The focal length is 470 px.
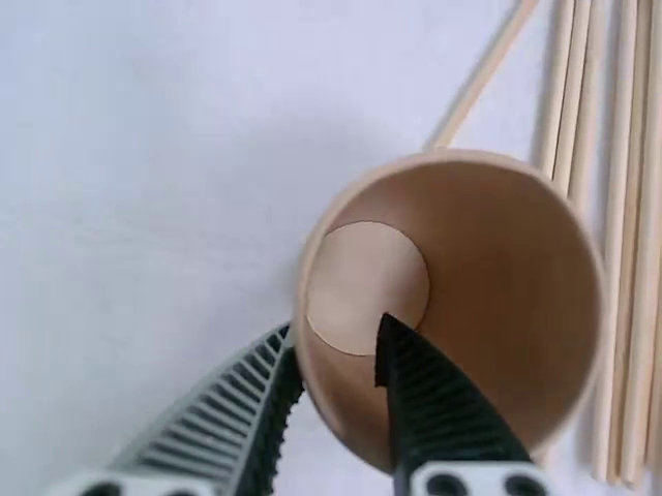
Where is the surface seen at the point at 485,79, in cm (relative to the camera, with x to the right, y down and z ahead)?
(6.6, -6.7, 19.2)

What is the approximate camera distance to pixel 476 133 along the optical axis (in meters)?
0.193

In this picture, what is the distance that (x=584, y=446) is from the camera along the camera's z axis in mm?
182

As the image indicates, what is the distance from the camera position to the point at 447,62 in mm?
195

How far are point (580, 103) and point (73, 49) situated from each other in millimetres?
218

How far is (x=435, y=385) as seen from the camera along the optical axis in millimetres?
104

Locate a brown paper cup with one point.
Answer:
(455, 300)

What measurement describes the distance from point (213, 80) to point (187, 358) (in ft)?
0.398

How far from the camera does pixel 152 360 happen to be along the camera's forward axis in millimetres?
208

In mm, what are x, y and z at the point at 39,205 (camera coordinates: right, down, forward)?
(-127, -18, 213)

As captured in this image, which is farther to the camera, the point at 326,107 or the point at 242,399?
the point at 326,107

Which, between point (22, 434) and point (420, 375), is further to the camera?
point (22, 434)

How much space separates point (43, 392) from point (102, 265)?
0.065 metres

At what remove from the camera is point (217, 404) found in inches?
3.98

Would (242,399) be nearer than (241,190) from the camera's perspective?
Yes

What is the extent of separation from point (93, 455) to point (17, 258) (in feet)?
0.313

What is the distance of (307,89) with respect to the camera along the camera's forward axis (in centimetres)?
20.1

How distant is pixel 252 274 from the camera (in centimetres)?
20.2
